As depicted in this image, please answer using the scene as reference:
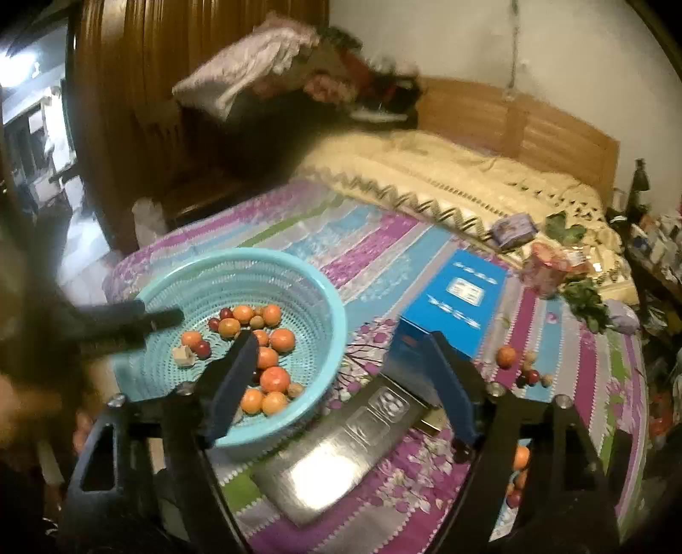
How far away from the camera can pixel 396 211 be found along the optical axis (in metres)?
0.820

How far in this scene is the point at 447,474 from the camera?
0.252 meters

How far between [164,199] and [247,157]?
540 millimetres

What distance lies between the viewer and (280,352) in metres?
0.412

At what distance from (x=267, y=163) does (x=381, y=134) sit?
702 mm

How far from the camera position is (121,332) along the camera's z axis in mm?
123

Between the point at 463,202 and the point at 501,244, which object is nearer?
the point at 501,244

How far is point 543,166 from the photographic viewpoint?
1126 millimetres

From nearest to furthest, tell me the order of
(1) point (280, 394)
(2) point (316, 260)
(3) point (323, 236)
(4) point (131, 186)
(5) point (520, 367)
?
(1) point (280, 394)
(5) point (520, 367)
(2) point (316, 260)
(3) point (323, 236)
(4) point (131, 186)

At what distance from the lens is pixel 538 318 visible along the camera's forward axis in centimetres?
46.5

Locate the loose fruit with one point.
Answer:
(507, 356)

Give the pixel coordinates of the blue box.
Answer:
(456,294)

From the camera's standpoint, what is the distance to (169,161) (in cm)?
116.5

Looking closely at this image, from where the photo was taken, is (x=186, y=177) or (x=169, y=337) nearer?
(x=169, y=337)

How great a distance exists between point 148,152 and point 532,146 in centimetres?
222.4

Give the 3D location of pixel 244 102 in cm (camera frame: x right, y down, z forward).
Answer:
(-43.2, -79.4, 99.6)

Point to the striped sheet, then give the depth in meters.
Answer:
[375, 243], 0.680 meters

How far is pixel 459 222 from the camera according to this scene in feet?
2.322

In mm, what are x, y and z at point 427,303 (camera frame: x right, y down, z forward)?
(91, 32, 249)

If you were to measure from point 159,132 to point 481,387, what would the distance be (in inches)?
63.66
